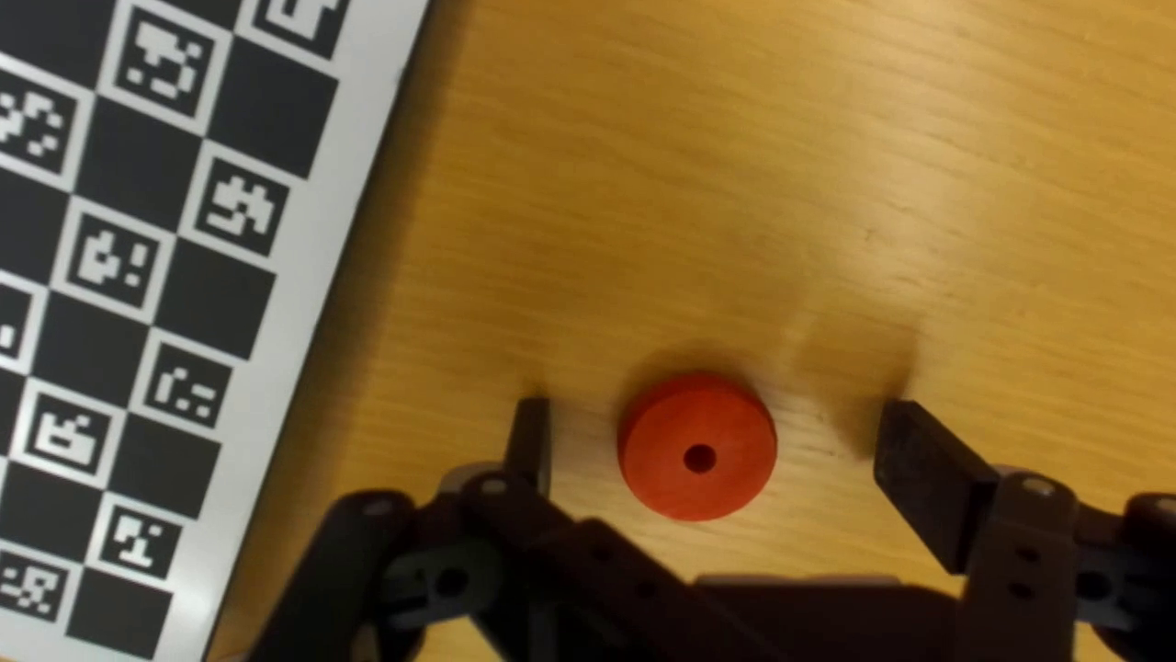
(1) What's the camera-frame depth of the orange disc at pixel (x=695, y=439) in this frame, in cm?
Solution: It's roughly 15.8 cm from the lens.
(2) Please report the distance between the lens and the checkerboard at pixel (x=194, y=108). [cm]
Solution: Its depth is about 12.7 cm.
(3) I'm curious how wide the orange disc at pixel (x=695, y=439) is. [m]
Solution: Probably around 0.037 m.
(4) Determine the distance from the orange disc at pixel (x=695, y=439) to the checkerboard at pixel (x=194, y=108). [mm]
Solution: They're about 124 mm apart.
